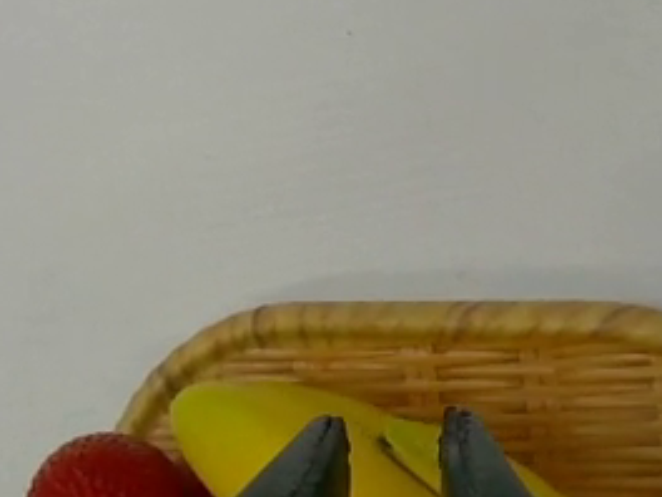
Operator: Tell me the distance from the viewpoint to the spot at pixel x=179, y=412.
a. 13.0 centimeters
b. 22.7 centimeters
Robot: b. 22.7 centimeters
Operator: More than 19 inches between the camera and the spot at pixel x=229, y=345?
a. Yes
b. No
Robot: b. No
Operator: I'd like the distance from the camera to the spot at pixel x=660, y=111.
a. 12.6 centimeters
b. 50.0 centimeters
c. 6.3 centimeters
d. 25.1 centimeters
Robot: d. 25.1 centimeters
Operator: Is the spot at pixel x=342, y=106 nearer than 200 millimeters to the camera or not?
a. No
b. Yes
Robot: a. No
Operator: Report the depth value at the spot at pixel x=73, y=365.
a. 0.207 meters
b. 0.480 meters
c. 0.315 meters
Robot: c. 0.315 meters
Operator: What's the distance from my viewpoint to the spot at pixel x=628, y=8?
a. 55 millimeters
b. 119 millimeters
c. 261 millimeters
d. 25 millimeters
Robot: c. 261 millimeters
